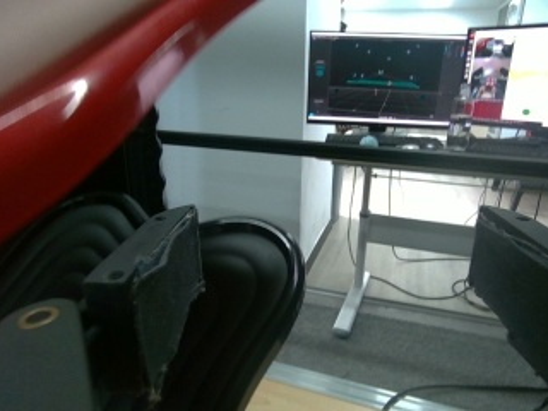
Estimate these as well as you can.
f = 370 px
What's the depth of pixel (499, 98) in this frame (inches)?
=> The depth is 53.1 in.
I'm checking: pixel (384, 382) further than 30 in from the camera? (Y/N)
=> Y
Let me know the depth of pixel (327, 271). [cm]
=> The camera is 194.3 cm from pixel (327, 271).
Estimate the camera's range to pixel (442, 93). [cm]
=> 142.7 cm or so.
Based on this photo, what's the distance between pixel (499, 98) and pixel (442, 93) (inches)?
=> Best guess: 8.2 in.
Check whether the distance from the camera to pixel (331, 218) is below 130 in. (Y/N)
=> Y
